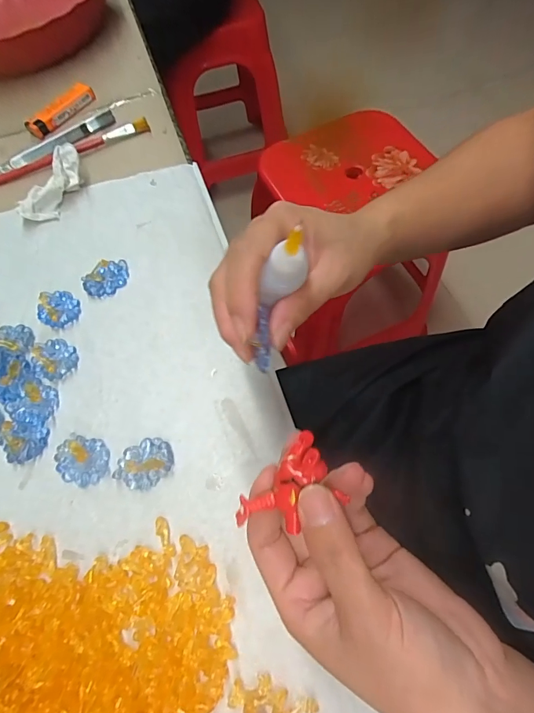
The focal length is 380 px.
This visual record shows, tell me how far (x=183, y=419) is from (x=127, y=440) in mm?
40

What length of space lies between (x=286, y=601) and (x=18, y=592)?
164 mm

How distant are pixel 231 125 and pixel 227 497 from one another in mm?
1562

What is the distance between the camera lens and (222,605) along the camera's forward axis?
0.214 metres

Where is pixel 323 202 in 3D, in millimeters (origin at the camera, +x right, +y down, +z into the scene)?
(98, -266, 661)

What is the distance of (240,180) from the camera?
50.11 inches

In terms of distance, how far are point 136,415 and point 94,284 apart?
0.395 feet

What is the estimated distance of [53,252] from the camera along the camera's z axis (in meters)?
0.334

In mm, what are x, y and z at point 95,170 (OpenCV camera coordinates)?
(-176, -191, 391)

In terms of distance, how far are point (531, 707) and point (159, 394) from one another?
24.4cm

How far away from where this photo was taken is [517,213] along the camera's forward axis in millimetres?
308

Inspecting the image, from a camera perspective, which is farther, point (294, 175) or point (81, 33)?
point (294, 175)

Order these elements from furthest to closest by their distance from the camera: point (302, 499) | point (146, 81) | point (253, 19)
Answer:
point (253, 19), point (146, 81), point (302, 499)

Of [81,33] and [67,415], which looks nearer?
[67,415]

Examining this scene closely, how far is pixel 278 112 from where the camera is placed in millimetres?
1214

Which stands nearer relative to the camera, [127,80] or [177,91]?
[127,80]

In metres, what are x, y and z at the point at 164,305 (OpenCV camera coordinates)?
(-0.082, -0.041, 0.305)

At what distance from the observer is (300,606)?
0.540 ft

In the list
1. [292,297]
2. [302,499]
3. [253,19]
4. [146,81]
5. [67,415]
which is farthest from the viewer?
[253,19]

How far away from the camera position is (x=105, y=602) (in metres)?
0.218

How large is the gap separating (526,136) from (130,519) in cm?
39.6

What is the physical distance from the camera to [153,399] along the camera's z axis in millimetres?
273

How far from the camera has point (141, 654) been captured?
0.205 meters
